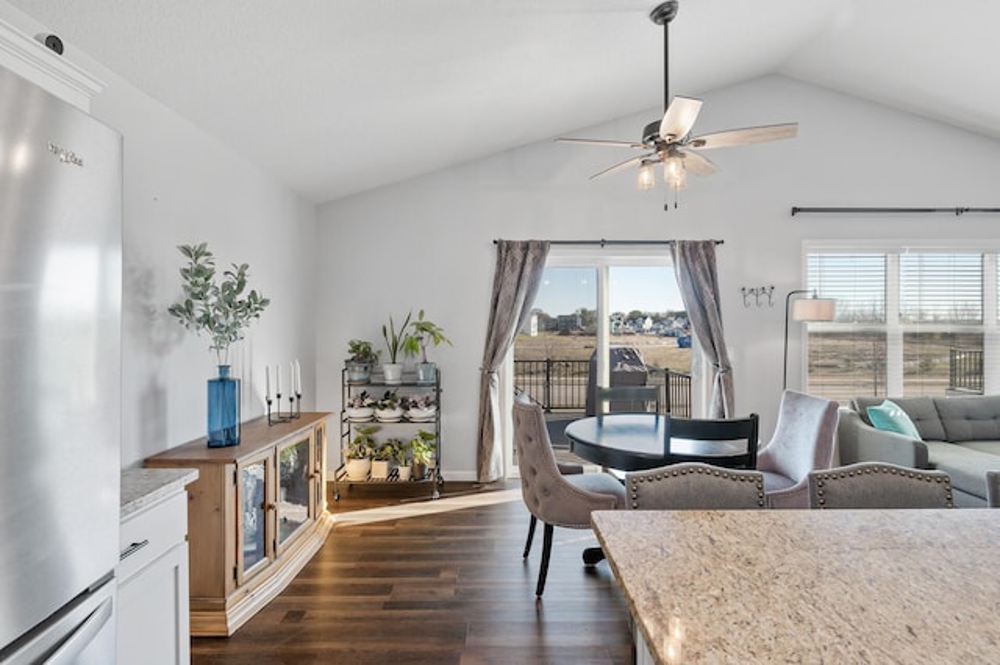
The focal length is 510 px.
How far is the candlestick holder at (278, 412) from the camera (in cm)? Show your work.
Edge pixels: (279, 392), (279, 423)
Actual size: about 19.4 cm
Size in pixels = 423 - 392 = 31 px
Depth = focal length * actual size / size in pixels = 510 * 19.4 / 31 = 319.2 cm
